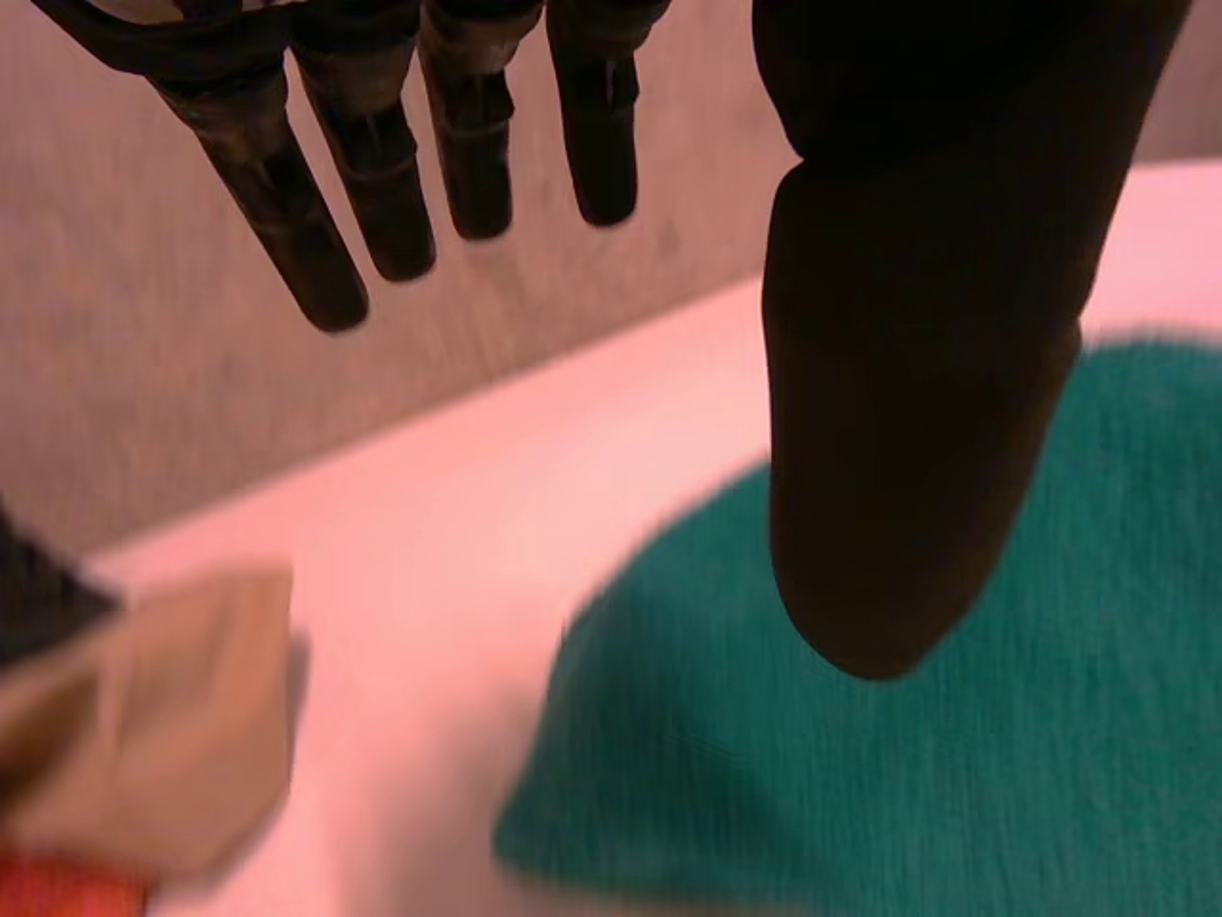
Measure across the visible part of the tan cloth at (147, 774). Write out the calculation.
Actual size ≈ 9.5 cm
Edge pixels: (147, 595), (147, 877)
Apparent size = 877 − 595 = 282 px
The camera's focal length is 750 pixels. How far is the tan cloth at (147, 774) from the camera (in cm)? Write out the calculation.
Depth = focal length × actual size ÷ apparent size = 750 × 9.5 ÷ 282 = 25.3 cm
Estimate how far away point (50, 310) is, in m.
0.53
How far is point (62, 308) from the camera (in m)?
0.54
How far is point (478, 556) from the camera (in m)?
0.40
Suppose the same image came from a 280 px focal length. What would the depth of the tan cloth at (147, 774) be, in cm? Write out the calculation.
Depth = focal length × actual size ÷ apparent size = 280 × 9.5 ÷ 282 = 9.4 cm
